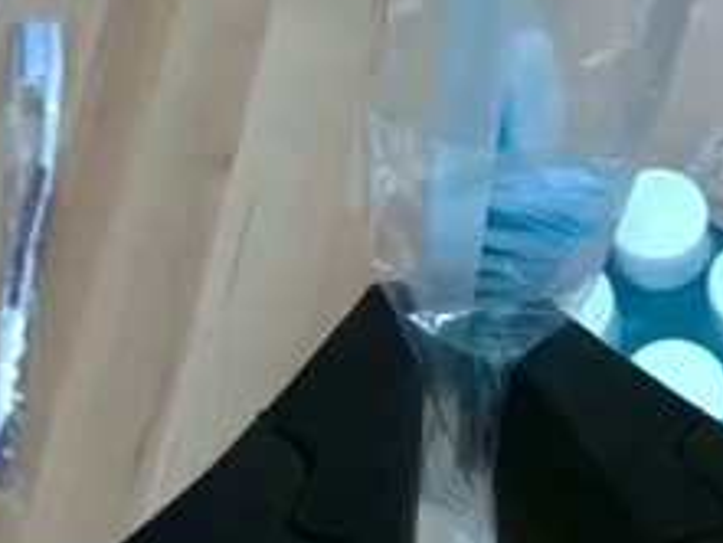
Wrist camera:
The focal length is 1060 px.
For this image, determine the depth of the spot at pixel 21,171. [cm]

Close to 42.1 centimetres.

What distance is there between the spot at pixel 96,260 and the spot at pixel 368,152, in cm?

Close to 11.0 centimetres.

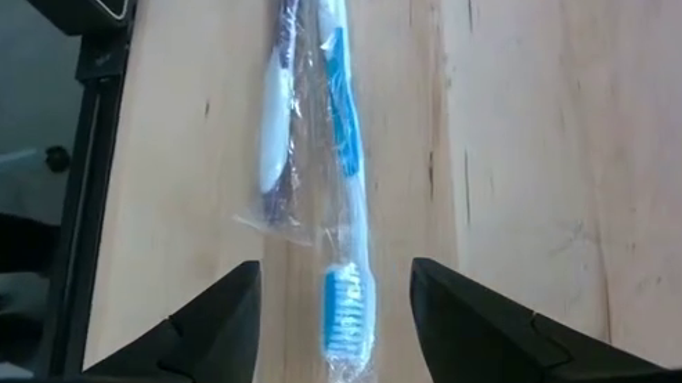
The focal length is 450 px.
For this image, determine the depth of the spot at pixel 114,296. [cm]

Close to 16.9 centimetres.

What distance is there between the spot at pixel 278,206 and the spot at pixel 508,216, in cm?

Close to 8.2 centimetres.

